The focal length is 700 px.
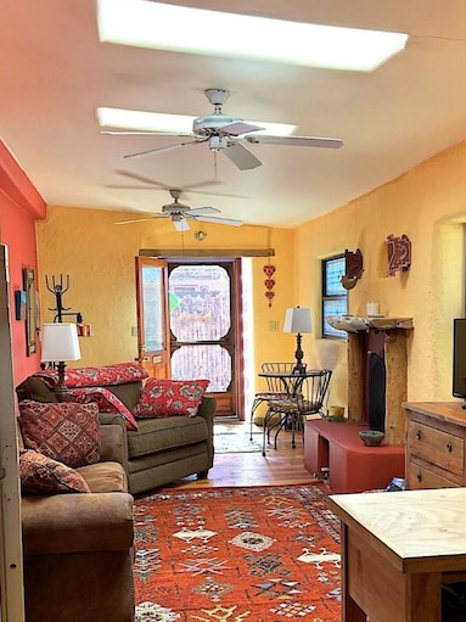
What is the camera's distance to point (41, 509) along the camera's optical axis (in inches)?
110

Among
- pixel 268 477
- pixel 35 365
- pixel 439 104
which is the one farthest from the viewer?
pixel 35 365

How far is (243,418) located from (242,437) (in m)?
1.18

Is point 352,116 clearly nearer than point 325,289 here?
Yes

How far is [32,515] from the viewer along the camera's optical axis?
2.76 meters

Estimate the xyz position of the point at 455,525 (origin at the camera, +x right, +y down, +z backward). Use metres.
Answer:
(0.52, 0.50, -1.58)

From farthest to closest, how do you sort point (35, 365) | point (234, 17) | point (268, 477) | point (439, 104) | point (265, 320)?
point (265, 320) > point (35, 365) > point (268, 477) > point (439, 104) > point (234, 17)

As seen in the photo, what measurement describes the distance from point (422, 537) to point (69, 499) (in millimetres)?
1796

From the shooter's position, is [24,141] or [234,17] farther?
[24,141]

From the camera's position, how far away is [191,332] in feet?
30.4

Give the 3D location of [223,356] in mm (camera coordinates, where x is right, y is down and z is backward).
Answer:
(-129, 610, -9318)

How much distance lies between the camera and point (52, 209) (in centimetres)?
815

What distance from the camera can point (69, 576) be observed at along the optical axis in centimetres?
275

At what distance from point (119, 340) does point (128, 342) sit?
102 millimetres

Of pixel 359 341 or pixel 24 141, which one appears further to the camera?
pixel 359 341

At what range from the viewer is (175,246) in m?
8.76

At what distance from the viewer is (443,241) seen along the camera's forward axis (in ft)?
16.0

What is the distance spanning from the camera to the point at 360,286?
651 centimetres

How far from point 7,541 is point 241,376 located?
6846 mm

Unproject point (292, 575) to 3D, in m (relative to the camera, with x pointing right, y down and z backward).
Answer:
(0.32, 1.42, -3.65)

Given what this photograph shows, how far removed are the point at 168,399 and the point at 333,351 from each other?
2.28 metres

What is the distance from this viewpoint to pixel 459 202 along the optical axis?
458 cm

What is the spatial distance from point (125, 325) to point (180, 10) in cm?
551
